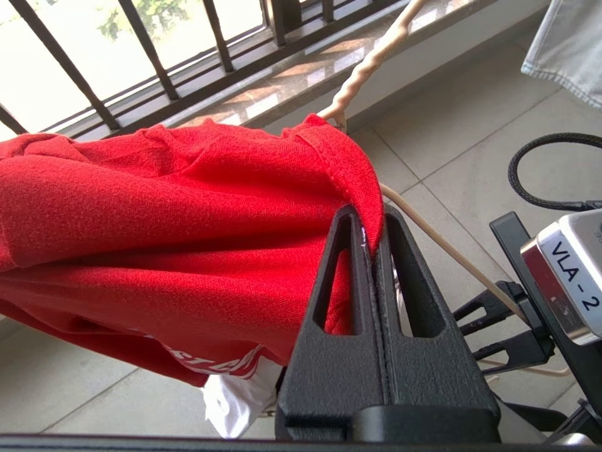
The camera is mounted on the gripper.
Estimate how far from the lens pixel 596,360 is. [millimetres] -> 215 mm
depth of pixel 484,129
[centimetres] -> 119.7 cm
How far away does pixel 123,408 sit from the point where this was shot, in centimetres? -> 94.1 cm
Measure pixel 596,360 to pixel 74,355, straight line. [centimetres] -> 108.6 cm
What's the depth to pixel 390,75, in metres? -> 1.102 m
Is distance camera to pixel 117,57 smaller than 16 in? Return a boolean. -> false
